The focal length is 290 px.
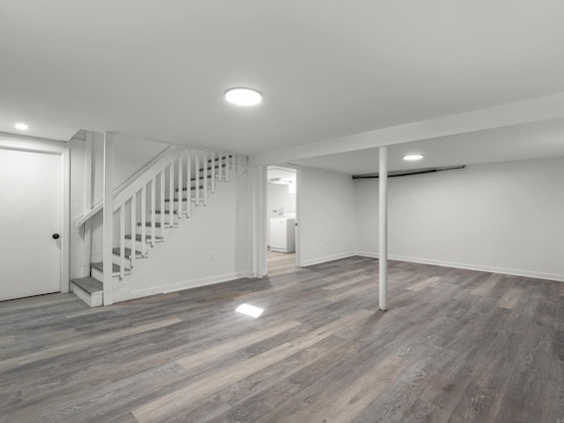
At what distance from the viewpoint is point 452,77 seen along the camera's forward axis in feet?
7.57

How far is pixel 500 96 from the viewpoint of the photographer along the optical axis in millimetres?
2656

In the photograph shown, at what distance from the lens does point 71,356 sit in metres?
2.61

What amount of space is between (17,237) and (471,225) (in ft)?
26.4

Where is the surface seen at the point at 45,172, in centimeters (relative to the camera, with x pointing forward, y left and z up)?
(452, 357, 60)

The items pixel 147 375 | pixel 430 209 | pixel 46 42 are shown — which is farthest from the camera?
pixel 430 209

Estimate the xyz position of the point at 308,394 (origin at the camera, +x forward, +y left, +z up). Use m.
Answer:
(2.03, -0.19, -1.28)

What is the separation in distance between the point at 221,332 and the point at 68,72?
266 centimetres

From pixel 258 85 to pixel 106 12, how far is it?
1162 millimetres

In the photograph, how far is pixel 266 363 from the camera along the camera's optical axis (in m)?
2.45

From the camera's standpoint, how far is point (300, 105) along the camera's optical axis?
2963 mm

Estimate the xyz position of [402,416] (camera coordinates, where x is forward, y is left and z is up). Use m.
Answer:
(1.80, -0.76, -1.28)

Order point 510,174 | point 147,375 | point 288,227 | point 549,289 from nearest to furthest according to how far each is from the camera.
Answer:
point 147,375
point 549,289
point 510,174
point 288,227

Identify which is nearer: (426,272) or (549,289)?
(549,289)

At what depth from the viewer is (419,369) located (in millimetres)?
2341

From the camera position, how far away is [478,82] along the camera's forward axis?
2.38 metres

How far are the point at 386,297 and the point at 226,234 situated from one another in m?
2.96

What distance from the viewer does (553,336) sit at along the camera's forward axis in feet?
9.58

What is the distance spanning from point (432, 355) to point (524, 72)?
2435 mm

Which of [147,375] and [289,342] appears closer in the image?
[147,375]

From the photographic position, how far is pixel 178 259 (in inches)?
187

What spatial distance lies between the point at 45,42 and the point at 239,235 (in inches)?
161

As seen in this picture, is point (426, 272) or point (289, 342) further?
point (426, 272)
